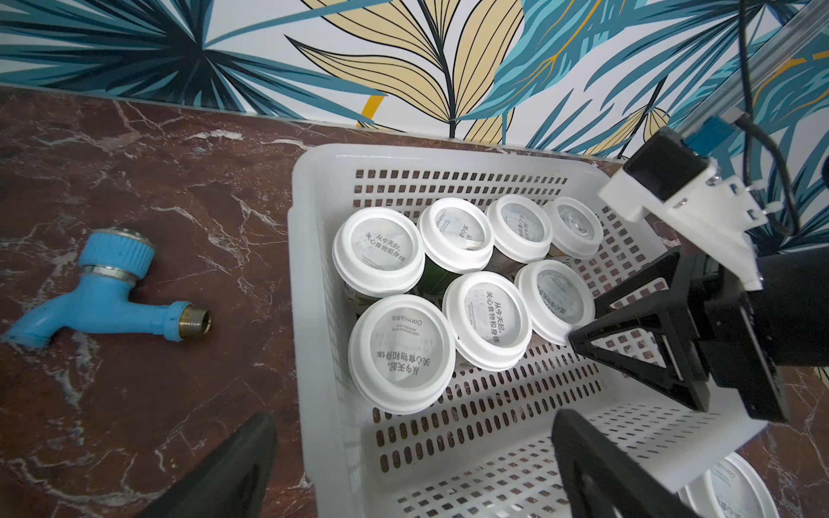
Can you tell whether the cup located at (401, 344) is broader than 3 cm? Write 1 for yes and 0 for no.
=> 1
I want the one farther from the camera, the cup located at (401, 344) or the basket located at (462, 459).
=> the basket
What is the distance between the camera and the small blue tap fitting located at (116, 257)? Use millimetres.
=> 211 mm
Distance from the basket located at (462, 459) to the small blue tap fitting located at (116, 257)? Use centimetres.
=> 29.8 cm
